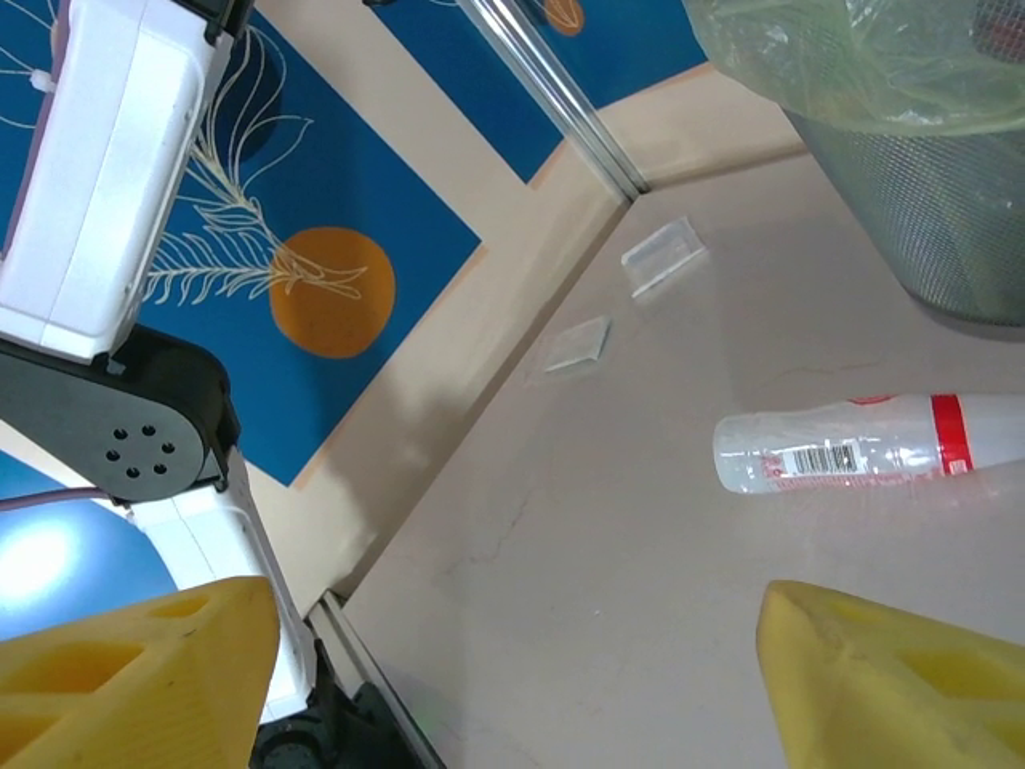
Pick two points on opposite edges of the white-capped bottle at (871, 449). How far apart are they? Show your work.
Physical size ≈ 5.2 cm
Opposite edges: (867, 397), (874, 483)
Apparent size = √((874 − 867)² + (483 − 397)²) = 86 px
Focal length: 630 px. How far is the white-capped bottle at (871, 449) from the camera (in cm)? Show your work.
Distance = focal length × physical size / apparent size = 630 × 5.2 / 86 = 38.1 cm
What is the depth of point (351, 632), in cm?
71.5
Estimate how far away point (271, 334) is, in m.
0.744
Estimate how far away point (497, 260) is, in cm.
88.4
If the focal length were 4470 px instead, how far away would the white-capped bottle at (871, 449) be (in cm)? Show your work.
Distance = focal length × physical size / apparent size = 4470 × 5.2 / 86 = 270.3 cm
